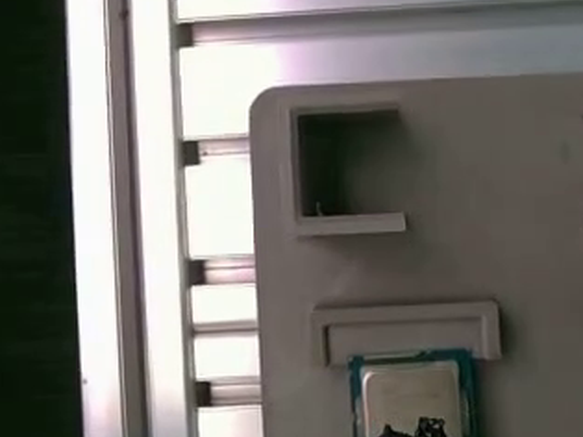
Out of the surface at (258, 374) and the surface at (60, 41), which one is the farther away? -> The surface at (60, 41).
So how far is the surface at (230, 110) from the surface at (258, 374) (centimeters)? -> 8.8 centimeters.
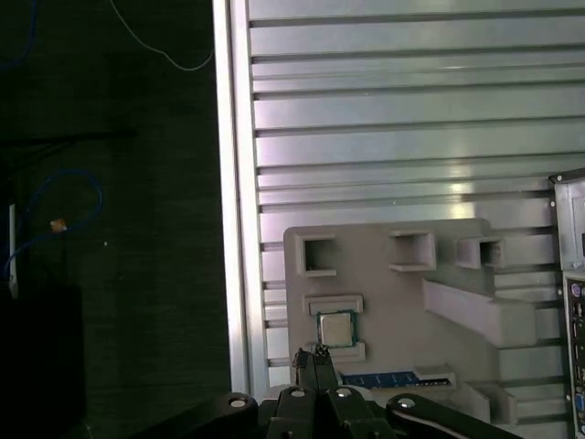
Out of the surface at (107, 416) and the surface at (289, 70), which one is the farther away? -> The surface at (107, 416).
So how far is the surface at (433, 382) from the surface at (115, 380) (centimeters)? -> 117.8 centimeters.
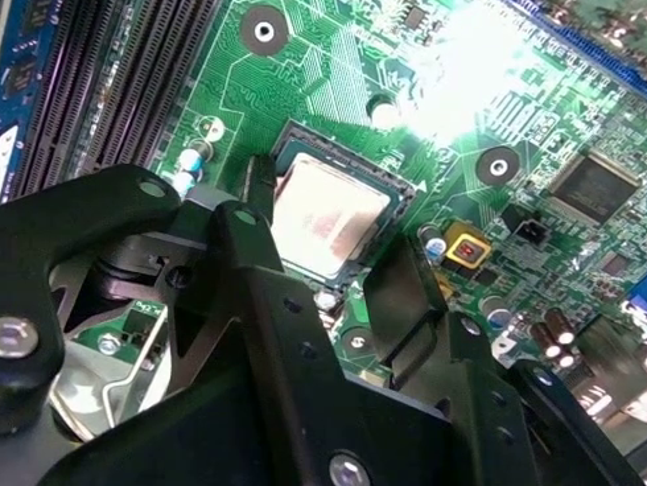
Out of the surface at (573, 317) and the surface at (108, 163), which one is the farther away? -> The surface at (573, 317).
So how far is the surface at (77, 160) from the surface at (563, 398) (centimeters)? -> 13.7 centimeters.
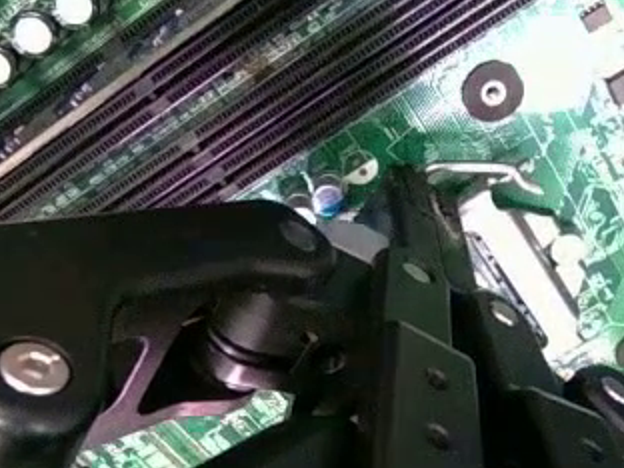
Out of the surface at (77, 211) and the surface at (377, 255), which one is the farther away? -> The surface at (77, 211).
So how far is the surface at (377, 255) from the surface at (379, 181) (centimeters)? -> 4.1 centimeters.
